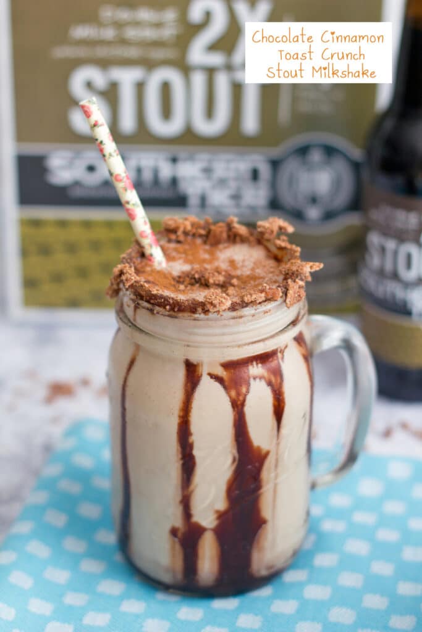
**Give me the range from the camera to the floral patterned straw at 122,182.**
The floral patterned straw at 122,182 sits about 54.1 centimeters away.

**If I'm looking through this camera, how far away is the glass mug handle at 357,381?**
Roughly 59.6 centimeters from the viewpoint.

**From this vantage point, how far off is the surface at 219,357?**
The depth is 53.2 centimeters.

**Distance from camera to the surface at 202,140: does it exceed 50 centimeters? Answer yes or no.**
Yes

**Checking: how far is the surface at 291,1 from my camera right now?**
The camera is 74.5 centimeters from the surface at 291,1.

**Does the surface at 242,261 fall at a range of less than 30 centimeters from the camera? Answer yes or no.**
No

